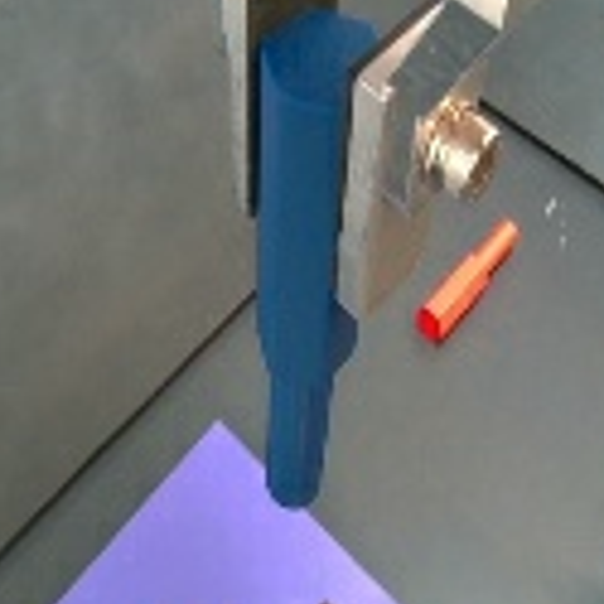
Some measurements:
In camera coordinates, the spot at pixel x=99, y=384 has a depth of 0.473 meters.
From where the picture was taken, the spot at pixel x=132, y=132 is about 0.493 meters away.
The distance of the spot at pixel x=60, y=533 from the spot at pixel x=258, y=190 is about 0.347 meters.
